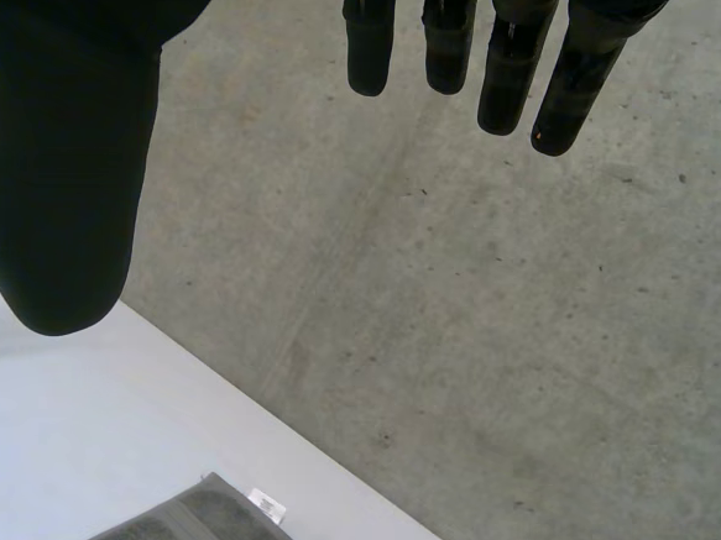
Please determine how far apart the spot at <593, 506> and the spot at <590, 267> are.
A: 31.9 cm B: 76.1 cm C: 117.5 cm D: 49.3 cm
A
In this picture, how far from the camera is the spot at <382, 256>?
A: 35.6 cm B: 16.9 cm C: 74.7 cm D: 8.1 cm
C
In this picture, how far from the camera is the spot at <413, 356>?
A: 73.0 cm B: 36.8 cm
A
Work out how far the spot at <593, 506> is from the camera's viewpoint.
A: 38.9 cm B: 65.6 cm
B
